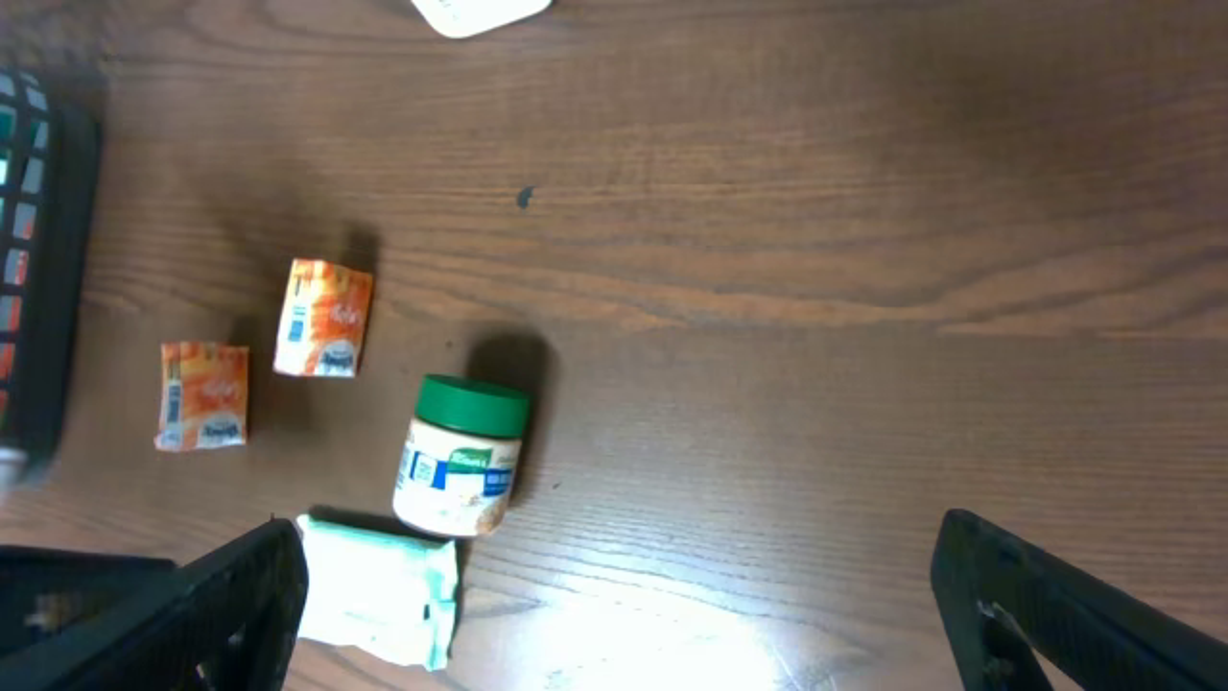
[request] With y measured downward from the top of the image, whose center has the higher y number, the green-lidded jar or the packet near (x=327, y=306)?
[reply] the green-lidded jar
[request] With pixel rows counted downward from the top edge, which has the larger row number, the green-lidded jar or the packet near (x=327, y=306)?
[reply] the green-lidded jar
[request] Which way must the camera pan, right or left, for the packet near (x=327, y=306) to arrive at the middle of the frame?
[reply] left
